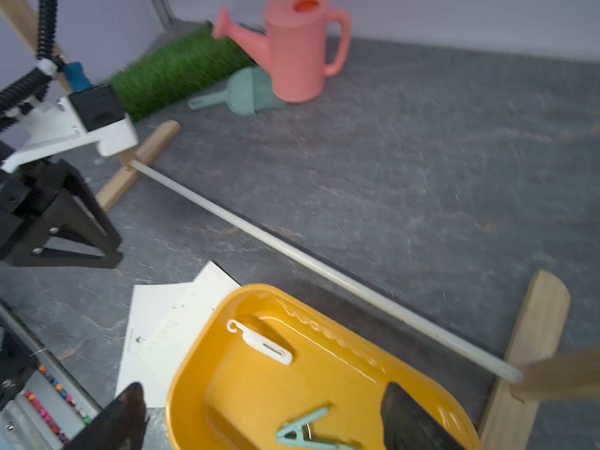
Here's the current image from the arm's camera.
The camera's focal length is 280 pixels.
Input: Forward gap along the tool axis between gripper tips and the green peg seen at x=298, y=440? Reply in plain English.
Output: The fingertips would come level with the green peg seen at x=298, y=440 after a forward move of 10.1 cm.
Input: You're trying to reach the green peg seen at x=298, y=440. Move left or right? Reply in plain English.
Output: Relative to my fingers, the green peg seen at x=298, y=440 is on my right.
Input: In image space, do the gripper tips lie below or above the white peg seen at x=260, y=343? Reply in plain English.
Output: In the 2D image, the gripper tips are below the white peg seen at x=260, y=343.
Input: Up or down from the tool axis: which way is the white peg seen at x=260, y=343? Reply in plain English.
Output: In the gripper's own frame, the vertical direction toward the white peg seen at x=260, y=343 is down.
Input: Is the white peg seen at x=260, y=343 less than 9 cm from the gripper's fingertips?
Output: Nope.
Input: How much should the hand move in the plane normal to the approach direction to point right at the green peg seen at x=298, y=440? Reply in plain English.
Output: In the gripper's own frame, pointing the fingers straight at the green peg seen at x=298, y=440 calls for a shift of 3.6 cm to the right and 19.5 cm down.
